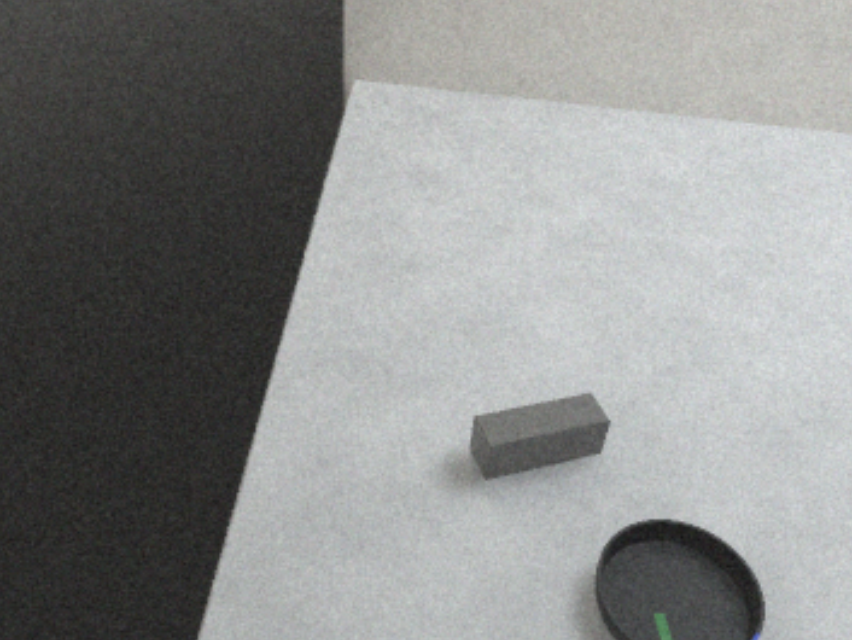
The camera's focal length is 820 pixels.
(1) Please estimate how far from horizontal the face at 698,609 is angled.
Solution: about 0 degrees
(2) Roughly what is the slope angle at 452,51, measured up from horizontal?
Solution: about 90 degrees
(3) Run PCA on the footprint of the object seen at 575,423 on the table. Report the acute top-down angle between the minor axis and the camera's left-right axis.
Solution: about 69 degrees
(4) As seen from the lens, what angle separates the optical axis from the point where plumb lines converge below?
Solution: about 52 degrees
